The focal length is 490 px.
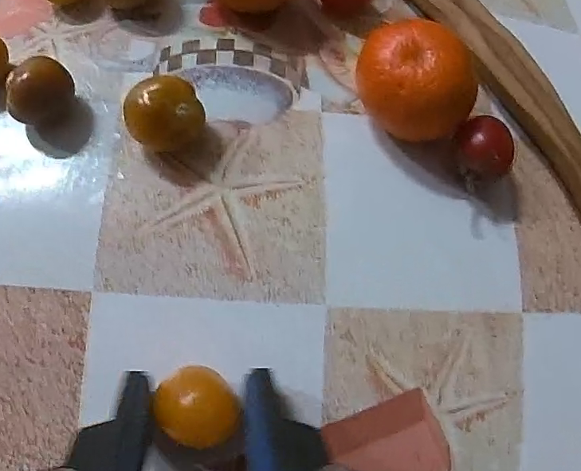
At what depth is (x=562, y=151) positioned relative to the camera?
0.152 metres

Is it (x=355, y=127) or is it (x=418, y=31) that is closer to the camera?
(x=418, y=31)

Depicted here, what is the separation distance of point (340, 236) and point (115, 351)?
2.84 inches

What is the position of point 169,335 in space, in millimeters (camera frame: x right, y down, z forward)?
(-33, 27, 129)

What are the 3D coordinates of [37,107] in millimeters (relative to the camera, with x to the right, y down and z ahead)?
(-76, -41, 132)

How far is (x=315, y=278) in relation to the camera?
13.9 cm

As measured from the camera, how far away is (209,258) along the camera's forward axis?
0.450ft

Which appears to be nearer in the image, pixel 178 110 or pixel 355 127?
pixel 178 110

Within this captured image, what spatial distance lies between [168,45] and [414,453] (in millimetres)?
154

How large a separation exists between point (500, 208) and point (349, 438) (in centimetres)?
8.9

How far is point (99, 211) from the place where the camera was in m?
0.138

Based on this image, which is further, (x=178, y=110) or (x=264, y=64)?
(x=264, y=64)

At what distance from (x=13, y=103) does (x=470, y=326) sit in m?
0.156

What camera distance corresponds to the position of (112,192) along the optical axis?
140mm

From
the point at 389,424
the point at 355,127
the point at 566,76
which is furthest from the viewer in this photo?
the point at 566,76

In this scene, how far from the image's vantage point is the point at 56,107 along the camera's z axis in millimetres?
137

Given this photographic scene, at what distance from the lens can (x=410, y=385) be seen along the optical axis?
0.435 ft

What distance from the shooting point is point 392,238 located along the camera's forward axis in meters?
0.146

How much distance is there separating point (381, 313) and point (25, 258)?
10.6cm

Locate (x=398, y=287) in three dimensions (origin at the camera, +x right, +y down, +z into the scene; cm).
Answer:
(3.2, 1.5, 14.2)

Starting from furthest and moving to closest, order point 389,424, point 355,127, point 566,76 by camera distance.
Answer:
point 566,76 → point 355,127 → point 389,424

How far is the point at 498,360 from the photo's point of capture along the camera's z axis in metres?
0.138

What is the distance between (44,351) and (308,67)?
0.126m
